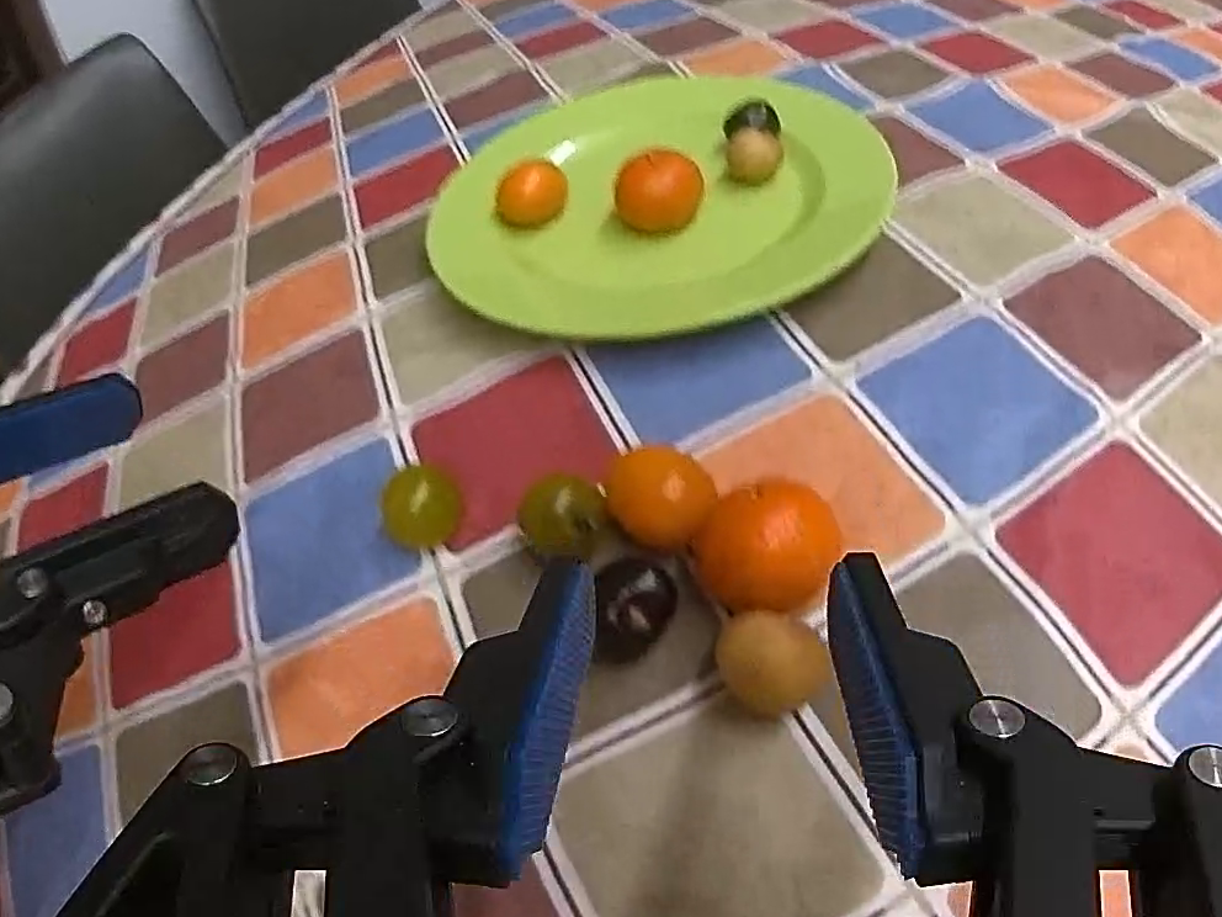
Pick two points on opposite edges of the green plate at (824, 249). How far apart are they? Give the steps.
Real size ≈ 21.7 cm
Edge pixels: (425, 253), (895, 163)
Apparent size = √((895 - 425)² + (253 - 163)²) = 479 px
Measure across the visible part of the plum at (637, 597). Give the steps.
Real size ≈ 3.0 cm
Edge pixels: (637, 552), (637, 660)
Apparent size = 660 - 552 = 108 px
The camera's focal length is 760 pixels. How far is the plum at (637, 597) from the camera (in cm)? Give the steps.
Depth = focal length · real size / apparent size = 760 · 3.0 / 108 = 21.1 cm
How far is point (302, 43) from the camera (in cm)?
93.8
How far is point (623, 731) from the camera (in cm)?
18.8
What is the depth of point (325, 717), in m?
0.193
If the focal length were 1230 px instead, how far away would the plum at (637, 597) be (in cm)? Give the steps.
Depth = focal length · real size / apparent size = 1230 · 3.0 / 108 = 34.2 cm
